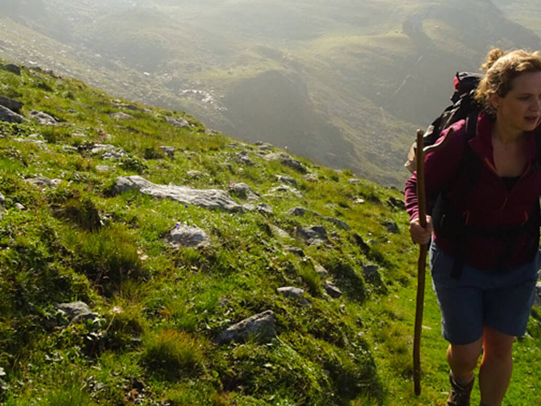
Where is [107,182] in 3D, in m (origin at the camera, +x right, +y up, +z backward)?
(-3.59, 0.46, -10.85)

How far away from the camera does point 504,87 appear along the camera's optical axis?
5821 millimetres

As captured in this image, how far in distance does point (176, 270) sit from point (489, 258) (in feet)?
15.0

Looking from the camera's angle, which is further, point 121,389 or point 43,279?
point 43,279

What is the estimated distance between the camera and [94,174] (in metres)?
11.3

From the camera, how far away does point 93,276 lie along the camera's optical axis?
24.0ft

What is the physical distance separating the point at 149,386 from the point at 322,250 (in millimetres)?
8314

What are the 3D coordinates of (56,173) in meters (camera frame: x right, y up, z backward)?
(-4.57, 0.64, -10.47)

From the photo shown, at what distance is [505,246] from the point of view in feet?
19.9

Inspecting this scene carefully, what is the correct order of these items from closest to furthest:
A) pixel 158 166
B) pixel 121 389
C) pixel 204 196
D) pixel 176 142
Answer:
pixel 121 389, pixel 204 196, pixel 158 166, pixel 176 142

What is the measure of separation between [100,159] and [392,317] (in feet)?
29.1

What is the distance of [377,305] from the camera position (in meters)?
12.6

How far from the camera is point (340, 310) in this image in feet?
34.5

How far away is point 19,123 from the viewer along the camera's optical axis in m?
15.4

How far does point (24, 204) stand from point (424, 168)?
20.7 feet

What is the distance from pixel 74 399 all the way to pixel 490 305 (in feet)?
16.3

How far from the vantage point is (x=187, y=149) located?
19.5 meters

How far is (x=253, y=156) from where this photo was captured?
23.3 meters

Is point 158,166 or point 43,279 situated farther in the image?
point 158,166

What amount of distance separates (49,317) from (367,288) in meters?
9.18

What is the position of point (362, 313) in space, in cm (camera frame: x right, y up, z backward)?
(210, -252, -1158)

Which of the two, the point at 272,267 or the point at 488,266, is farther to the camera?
the point at 272,267

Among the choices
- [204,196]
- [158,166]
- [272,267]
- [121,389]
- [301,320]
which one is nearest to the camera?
[121,389]
